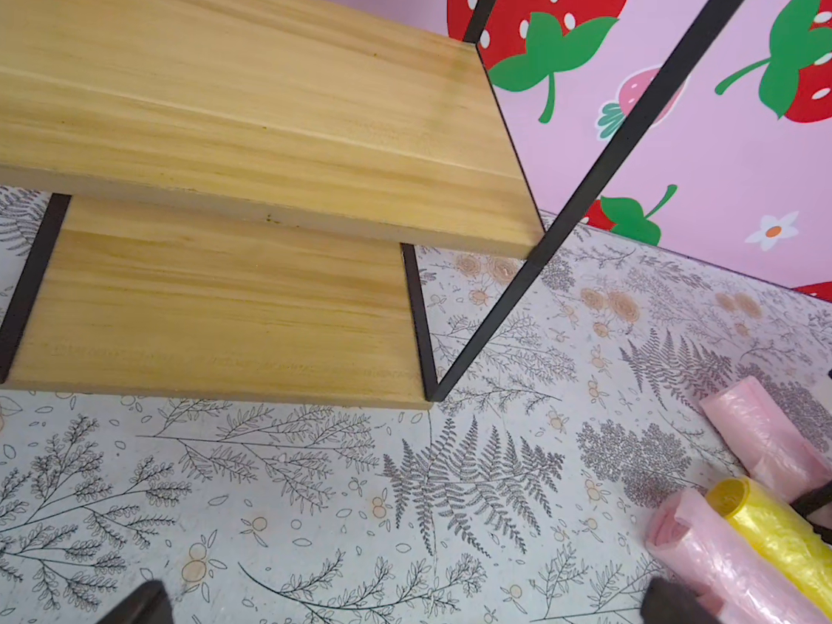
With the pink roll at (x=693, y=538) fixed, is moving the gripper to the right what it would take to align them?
Yes.
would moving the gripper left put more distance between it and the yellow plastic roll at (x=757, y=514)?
Yes.
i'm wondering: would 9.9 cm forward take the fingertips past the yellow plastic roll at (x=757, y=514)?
No.
